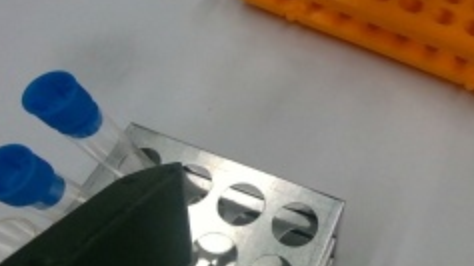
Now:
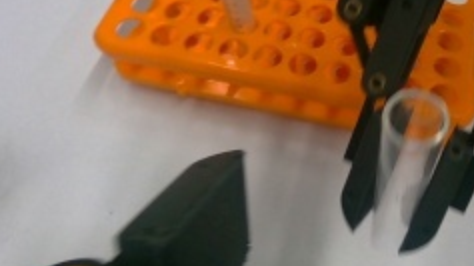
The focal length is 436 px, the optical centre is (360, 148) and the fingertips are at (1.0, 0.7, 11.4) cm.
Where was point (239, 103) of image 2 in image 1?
[340, 35]
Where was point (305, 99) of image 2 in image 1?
[406, 35]
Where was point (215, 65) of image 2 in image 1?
out of view
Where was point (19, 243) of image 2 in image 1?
[126, 117]
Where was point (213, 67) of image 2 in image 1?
out of view
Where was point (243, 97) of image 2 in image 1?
[346, 29]
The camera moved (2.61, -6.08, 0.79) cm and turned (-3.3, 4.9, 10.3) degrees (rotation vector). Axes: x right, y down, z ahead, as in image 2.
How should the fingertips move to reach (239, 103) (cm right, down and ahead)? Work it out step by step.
In image 1: (340, 35)
Lens distortion: small
With the camera's turn undone = (340, 35) rotated by (3.3, -4.9, -10.3) degrees = (279, 16)
Parallax in y = 16 - 103 = -87 px
Pixels from centre = 16 - 148 = -132 px
Depth = (focal length · move down - pixels from centre · move ahead) / parallax = (436 · (-6.08) - (-132) · 0.79) / (-87) = (-2650.88 - (-104.28)) / (-87) = -2546.6 / (-87) = 29.3 cm
Right of the camera = (x - centre x) · depth / focal length = (239 - 360) · 29.3 / 436 = -8.1 cm
Down from the camera = (y - centre y) · depth / focal length = (103 - 148) · 29.3 / 436 = -3.0 cm
From the fingertips = (right, down, depth) - fingertips = (-8.1, -3.0, 29.3) - (1.0, 0.7, 11.4) = (-9.1, -3.7, 17.9) cm
Between the fingers? no
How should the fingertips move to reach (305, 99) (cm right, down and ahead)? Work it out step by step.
In image 1: (406, 35)
Lens distortion: small
With the camera's turn undone = (406, 35) rotated by (3.3, -4.9, -10.3) degrees = (346, 5)
Parallax in y = 5 - 99 = -94 px
Pixels from centre = 5 - 148 = -143 px
Depth = (focal length · move down - pixels from centre · move ahead) / parallax = (436 · (-6.08) - (-143) · 0.79) / (-94) = (-2650.88 - (-112.97)) / (-94) = -2537.91 / (-94) = 27.0 cm
Right of the camera = (x - centre x) · depth / focal length = (305 - 360) · 27.0 / 436 = -3.4 cm
Down from the camera = (y - centre y) · depth / focal length = (99 - 148) · 27.0 / 436 = -3.0 cm
From the fingertips = (right, down, depth) - fingertips = (-3.4, -3.0, 27.0) - (1.0, 0.7, 11.4) = (-4.4, -3.7, 15.6) cm
Between the fingers? no
